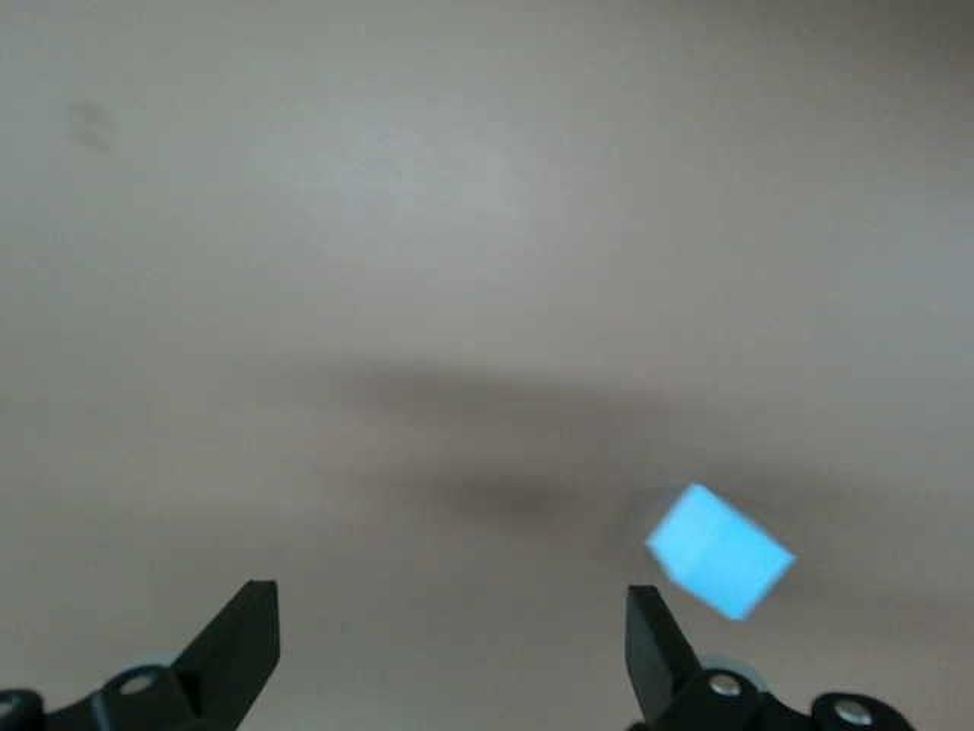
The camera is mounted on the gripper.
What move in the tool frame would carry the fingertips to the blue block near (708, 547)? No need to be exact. Right: 6 inches; down: 3 inches; forward: 8 inches
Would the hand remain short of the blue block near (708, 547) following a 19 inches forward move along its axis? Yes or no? No
